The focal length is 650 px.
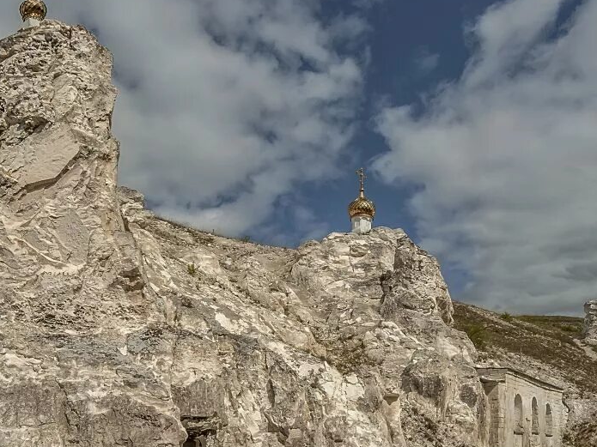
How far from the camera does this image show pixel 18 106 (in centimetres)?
1266

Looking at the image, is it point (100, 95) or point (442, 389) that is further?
point (442, 389)

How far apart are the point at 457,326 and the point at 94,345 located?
35.7m

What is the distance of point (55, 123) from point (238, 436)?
7221 mm

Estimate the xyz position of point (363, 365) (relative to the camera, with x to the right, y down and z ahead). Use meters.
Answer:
(1.77, 3.88, 17.66)

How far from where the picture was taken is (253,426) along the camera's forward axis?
13428 millimetres

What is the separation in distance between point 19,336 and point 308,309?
10.4 m

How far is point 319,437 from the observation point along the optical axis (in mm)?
15016

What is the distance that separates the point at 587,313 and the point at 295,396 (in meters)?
52.9

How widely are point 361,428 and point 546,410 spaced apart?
15.9 m

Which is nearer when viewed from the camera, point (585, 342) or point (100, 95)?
point (100, 95)

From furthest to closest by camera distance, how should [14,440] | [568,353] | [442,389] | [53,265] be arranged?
[568,353] > [442,389] > [53,265] > [14,440]

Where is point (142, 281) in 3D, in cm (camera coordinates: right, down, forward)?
(-309, 116, 1272)

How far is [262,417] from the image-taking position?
1366 centimetres

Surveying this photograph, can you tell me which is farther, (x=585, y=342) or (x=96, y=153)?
(x=585, y=342)

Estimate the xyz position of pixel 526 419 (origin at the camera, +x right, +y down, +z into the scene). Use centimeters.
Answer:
(880, 763, 2534)

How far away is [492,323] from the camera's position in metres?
52.1

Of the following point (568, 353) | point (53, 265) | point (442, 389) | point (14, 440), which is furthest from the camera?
point (568, 353)

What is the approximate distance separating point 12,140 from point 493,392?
1791cm

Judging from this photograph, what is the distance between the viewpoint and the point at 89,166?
12.8 meters

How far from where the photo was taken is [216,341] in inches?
539

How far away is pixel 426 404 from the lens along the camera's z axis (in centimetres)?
1874

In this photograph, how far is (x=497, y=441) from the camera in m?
22.4
